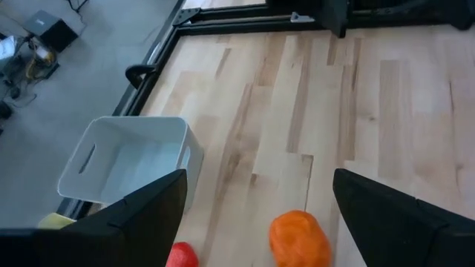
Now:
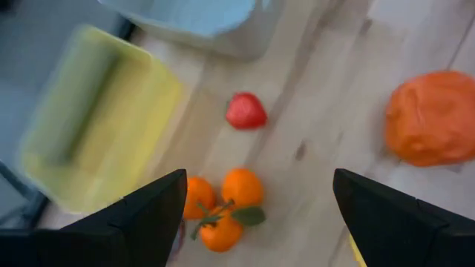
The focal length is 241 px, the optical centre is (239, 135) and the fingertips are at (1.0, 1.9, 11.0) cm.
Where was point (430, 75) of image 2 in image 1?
[282, 216]
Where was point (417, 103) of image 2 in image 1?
[277, 238]
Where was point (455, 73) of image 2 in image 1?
[294, 214]
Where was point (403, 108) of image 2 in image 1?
[273, 242]
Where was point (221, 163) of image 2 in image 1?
out of view
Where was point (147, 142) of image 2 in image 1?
out of view
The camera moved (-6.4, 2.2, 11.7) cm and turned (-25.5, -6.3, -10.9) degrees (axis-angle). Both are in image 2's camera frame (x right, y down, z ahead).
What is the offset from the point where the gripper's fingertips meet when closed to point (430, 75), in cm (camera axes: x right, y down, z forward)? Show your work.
Match in image 1: (282, 216)
Lens distortion: small
Corrected for the turn = (282, 216) rotated by (25.5, 6.3, 10.9) degrees = (302, 116)
Parallax in x = 302 - 430 = -128 px
Pixels from centre = 302 - 239 = 63 px
Depth = (focal length × move right - pixels from centre × move ahead) / parallax = (241 × (-6.4) - 63 × 11.7) / (-128) = (-1542.4 - 737.1) / (-128) = -2279.5 / (-128) = 17.8 cm
Right of the camera ≈ 14.3 cm
Down from the camera ≈ -4.5 cm
From the fingertips = (right, down, depth) - fingertips = (14.3, -4.5, 17.8) - (1.0, 1.9, 11.0) = (13.3, -6.4, 6.8) cm
Would the fingertips close on that exact spot? no
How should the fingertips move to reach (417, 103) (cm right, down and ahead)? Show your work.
Match in image 1: (277, 238)
Lens distortion: small
Corrected for the turn = (277, 238) rotated by (25.5, 6.3, 10.9) degrees = (291, 134)
Parallax in x = 291 - 417 = -126 px
Pixels from centre = 291 - 239 = 52 px
Depth = (focal length × move right - pixels from centre × move ahead) / parallax = (241 × (-6.4) - 52 × 11.7) / (-126) = (-1542.4 - 608.4) / (-126) = -2150.8 / (-126) = 17.1 cm
Right of the camera ≈ 12.8 cm
Down from the camera ≈ -2.3 cm
From the fingertips = (right, down, depth) - fingertips = (12.8, -2.3, 17.1) - (1.0, 1.9, 11.0) = (11.8, -4.2, 6.1) cm
Would the fingertips close on that exact spot? no
